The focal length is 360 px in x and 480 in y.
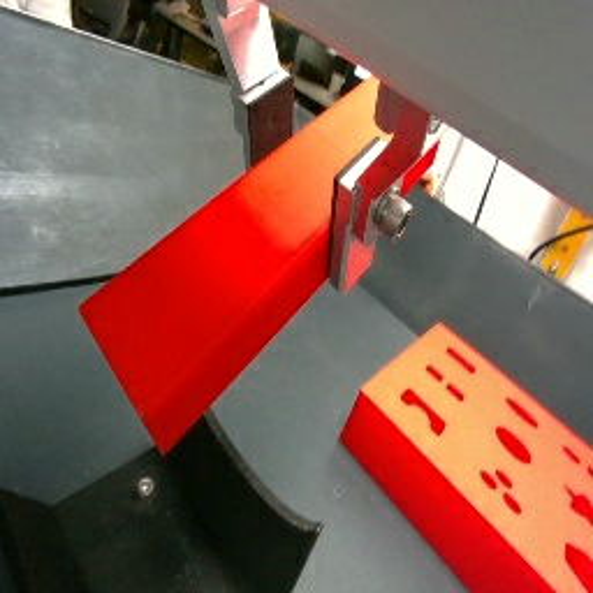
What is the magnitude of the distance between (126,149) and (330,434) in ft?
1.061

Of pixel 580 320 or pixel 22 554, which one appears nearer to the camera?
pixel 22 554

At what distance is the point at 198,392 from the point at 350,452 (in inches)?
10.44

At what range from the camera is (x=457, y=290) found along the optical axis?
0.534m

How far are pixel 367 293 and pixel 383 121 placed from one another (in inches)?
19.87

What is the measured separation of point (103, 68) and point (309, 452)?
38.5 centimetres

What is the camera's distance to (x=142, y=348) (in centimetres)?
9.7

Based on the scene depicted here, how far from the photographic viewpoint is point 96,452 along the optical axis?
24.5 cm

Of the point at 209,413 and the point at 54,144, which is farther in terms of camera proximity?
the point at 54,144

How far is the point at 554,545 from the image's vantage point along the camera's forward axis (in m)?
0.274

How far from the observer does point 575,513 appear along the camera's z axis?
31.2 centimetres

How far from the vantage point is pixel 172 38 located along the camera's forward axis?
2.961m

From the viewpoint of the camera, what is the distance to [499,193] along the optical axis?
1.860 feet

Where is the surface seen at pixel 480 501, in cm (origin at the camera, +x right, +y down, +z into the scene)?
(14.8, 11.9, 27.7)

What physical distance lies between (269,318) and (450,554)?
266mm

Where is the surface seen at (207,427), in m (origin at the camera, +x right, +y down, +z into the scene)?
(-0.050, 0.060, 0.221)

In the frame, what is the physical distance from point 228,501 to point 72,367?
6.30 inches

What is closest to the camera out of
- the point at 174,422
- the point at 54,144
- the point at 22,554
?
the point at 174,422

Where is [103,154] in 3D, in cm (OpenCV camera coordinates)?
(-20.1, -11.5, 38.7)

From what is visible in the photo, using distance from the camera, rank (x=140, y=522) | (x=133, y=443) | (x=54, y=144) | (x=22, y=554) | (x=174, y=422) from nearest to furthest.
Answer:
(x=174, y=422)
(x=22, y=554)
(x=140, y=522)
(x=133, y=443)
(x=54, y=144)

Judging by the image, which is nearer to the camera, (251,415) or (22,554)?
(22,554)

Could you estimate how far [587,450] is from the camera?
399 mm

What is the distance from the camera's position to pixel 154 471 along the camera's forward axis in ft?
0.798
